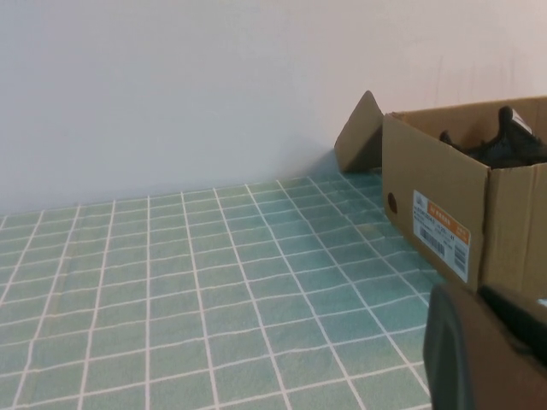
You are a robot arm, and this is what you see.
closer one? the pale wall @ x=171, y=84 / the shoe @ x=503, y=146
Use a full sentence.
Comparing how far the pale wall @ x=171, y=84 and the shoe @ x=503, y=146 are from the camera, the nearer is the shoe.
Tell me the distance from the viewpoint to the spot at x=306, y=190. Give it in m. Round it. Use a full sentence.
Relative to the camera, the spot at x=306, y=190 sits at a depth of 0.73 m.
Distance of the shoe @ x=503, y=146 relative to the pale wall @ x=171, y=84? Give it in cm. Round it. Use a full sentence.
Taking depth into account, the pale wall @ x=171, y=84 and the shoe @ x=503, y=146 are 42 cm apart.
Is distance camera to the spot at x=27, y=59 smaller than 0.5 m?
nope
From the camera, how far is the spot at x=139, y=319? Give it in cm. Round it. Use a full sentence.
The spot at x=139, y=319 appears at a camera distance of 46 cm.
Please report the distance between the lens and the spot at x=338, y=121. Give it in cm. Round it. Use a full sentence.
From where the picture was taken, the spot at x=338, y=121 is about 77 cm away.
